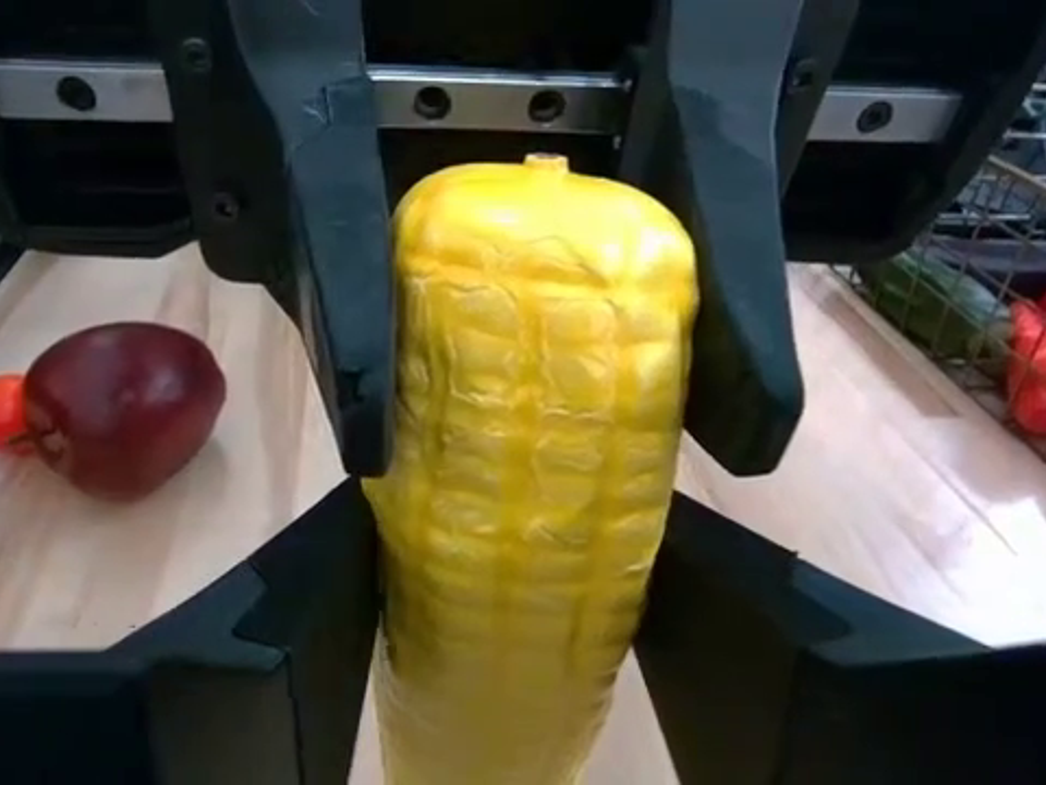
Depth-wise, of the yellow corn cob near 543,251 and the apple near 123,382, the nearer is the yellow corn cob.
